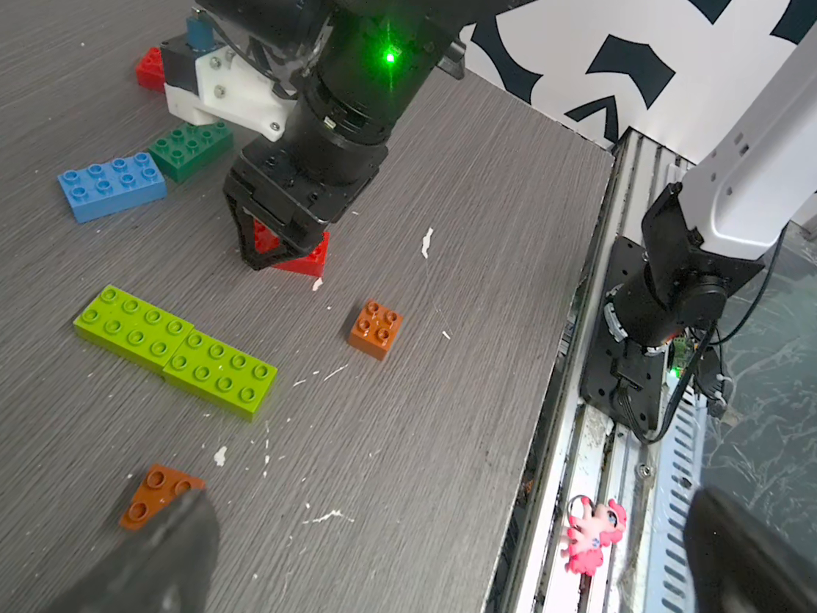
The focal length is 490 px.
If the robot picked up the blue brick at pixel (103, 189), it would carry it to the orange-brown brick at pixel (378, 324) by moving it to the right in the frame.
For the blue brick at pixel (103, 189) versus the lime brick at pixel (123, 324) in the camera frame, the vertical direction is up.
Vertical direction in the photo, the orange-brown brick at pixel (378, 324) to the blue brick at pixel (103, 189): up.
